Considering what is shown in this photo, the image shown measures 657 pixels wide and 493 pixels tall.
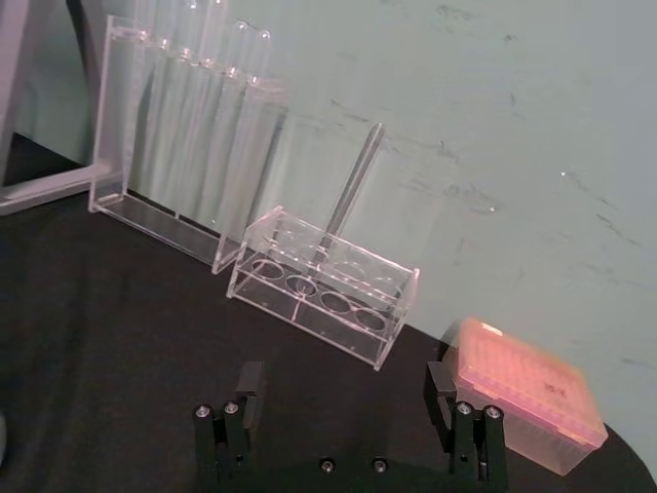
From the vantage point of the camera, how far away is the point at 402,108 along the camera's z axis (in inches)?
14.37

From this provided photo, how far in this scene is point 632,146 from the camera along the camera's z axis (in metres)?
0.322

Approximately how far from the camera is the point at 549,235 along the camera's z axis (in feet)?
1.202

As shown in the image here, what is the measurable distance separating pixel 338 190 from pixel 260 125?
0.338 ft

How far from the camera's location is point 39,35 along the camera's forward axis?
328 millimetres

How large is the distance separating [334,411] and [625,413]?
0.316 meters

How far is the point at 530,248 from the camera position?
0.376 meters

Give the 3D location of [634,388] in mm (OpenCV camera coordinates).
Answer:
(304, 140, 395)

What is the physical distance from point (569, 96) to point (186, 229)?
1.259 ft

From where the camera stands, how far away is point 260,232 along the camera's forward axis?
39.0 cm

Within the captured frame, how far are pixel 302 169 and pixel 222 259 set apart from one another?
0.399ft

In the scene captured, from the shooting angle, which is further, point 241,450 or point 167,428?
point 167,428

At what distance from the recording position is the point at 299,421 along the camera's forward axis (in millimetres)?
291

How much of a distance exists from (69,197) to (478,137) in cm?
41.4

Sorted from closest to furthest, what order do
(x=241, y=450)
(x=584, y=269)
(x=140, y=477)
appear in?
(x=241, y=450) < (x=140, y=477) < (x=584, y=269)

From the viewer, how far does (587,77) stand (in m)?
0.315

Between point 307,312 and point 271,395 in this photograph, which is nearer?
point 271,395

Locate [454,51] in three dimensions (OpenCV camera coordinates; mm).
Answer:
(107, -163, 336)

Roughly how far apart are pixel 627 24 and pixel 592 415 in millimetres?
303

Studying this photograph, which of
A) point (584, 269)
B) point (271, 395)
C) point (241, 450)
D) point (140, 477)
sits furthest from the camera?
point (584, 269)

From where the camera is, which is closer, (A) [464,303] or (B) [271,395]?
(B) [271,395]

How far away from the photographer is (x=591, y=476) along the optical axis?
1.146 feet

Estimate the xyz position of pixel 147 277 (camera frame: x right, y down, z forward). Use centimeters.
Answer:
(-16.0, 2.8, 36.0)
